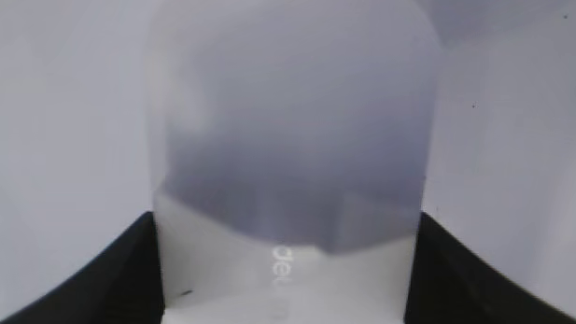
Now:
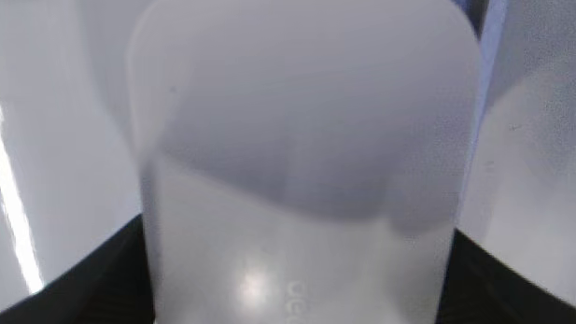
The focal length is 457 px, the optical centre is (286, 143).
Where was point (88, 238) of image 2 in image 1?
[128, 146]
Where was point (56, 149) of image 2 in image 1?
[112, 92]
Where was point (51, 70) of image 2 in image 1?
[111, 48]
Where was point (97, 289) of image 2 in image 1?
on the gripper
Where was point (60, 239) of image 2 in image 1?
[113, 149]
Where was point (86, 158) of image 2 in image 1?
[127, 94]
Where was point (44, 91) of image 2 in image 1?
[107, 60]
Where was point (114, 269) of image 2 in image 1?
on the gripper
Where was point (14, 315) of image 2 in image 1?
on the gripper
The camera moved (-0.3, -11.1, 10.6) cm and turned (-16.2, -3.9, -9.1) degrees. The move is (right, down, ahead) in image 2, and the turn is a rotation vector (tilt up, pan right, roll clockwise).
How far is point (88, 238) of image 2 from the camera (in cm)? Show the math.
In image 1: (128, 146)
Lens distortion: small
Corrected for the turn = (128, 146) rotated by (16.2, 3.9, 9.1) degrees = (168, -8)
Disparity in y = -8 - 238 = -246 px
Pixels from centre = -8 - 143 = -151 px
Depth = (focal length * move down - pixels from centre * move ahead) / disparity = (457 * (-11.1) - (-151) * 10.6) / (-246) = (-5072.7 - (-1600.6)) / (-246) = -3472.1 / (-246) = 14.1 cm
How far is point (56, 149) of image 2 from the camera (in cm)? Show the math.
In image 1: (112, 92)
Lens distortion: small
Corrected for the turn = (112, 92) rotated by (16.2, 3.9, 9.1) degrees = (155, -71)
Disparity in y = -71 - 149 = -220 px
Pixels from centre = -71 - 143 = -214 px
Depth = (focal length * move down - pixels from centre * move ahead) / disparity = (457 * (-11.1) - (-214) * 10.6) / (-220) = (-5072.7 - (-2268.4)) / (-220) = -2804.3 / (-220) = 12.7 cm
